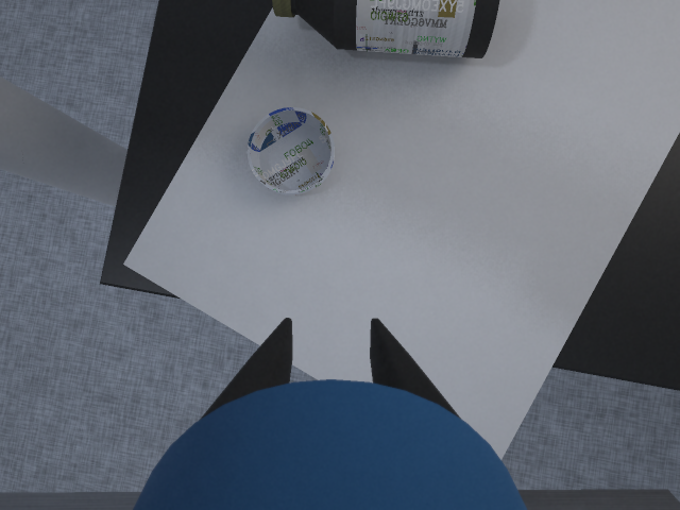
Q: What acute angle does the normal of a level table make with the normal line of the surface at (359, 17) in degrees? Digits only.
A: 52
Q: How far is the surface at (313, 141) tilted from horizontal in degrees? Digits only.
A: 0
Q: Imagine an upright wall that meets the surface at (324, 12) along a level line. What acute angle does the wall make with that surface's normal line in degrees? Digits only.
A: 60
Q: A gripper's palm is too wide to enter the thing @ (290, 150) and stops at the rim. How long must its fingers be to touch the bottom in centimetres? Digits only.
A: 1.8
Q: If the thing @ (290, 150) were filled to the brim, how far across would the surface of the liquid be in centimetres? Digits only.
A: 6.2
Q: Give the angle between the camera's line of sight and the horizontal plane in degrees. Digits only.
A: 84
